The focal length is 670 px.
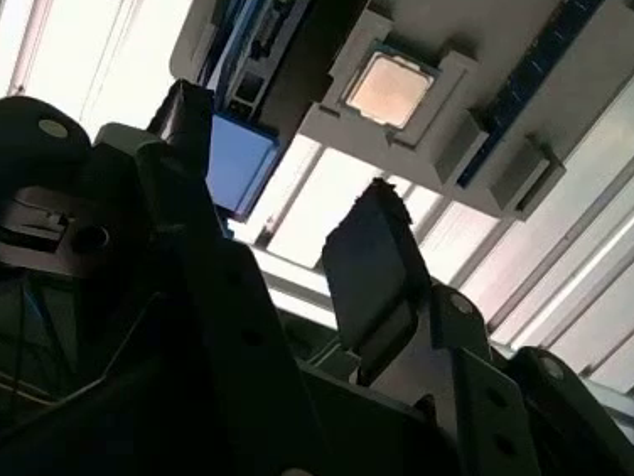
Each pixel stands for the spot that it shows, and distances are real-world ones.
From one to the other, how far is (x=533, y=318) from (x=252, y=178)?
0.30 meters

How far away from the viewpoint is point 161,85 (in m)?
0.34

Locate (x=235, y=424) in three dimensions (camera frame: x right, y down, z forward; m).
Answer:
(-0.008, 0.019, 0.068)

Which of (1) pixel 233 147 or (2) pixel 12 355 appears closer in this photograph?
(1) pixel 233 147

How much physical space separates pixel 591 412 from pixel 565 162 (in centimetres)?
29.1

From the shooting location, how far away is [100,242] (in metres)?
0.10

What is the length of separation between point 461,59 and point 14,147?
267 millimetres

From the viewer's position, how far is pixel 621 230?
16.06 inches

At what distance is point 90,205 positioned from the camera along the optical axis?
96 millimetres

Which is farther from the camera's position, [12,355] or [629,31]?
[12,355]

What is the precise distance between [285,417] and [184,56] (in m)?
0.28

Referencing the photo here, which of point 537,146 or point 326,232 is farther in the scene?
point 326,232

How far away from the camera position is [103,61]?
13.07 inches

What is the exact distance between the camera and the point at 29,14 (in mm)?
315

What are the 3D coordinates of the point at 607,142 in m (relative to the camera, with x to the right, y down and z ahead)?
(0.154, -0.051, 0.374)

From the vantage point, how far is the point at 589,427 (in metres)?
0.11

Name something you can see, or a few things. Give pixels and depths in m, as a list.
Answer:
- disk (295, 9): 0.170 m

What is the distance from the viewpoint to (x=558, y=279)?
42.6cm
